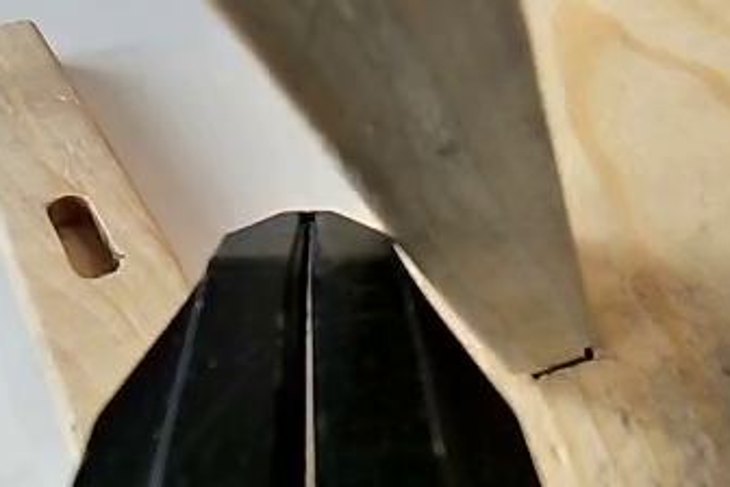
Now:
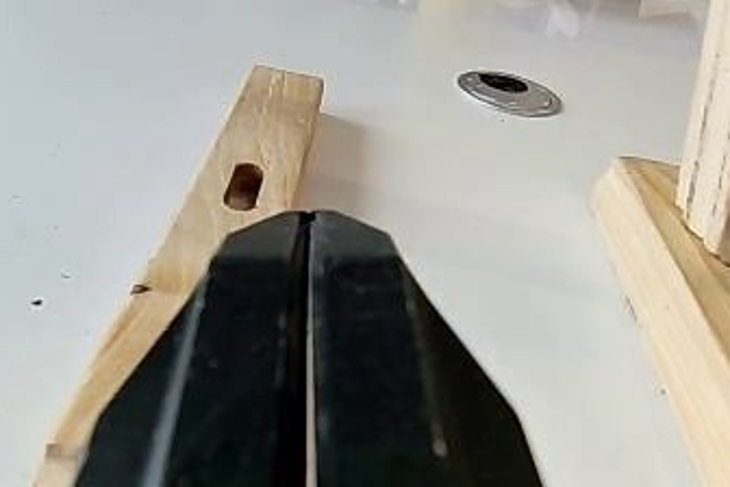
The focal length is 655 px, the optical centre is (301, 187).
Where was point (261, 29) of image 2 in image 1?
out of view
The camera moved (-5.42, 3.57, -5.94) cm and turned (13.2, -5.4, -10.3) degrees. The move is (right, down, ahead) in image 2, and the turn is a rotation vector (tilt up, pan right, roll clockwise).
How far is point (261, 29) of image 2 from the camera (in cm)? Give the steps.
In image 1: out of view, so can't triangulate
Depth ≈ 42.0 cm
